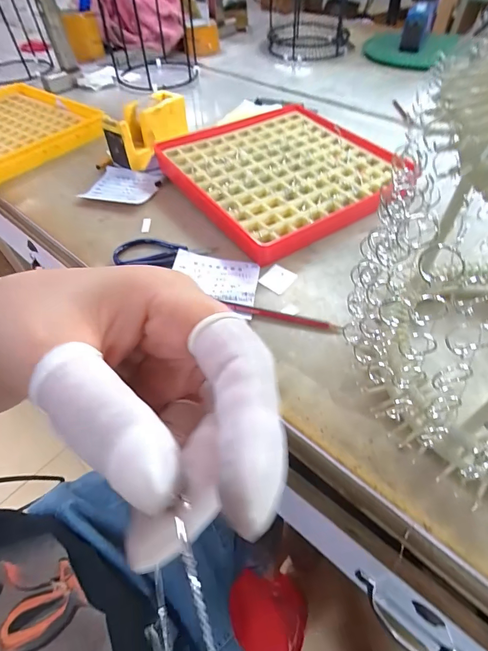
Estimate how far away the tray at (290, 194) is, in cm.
49.3
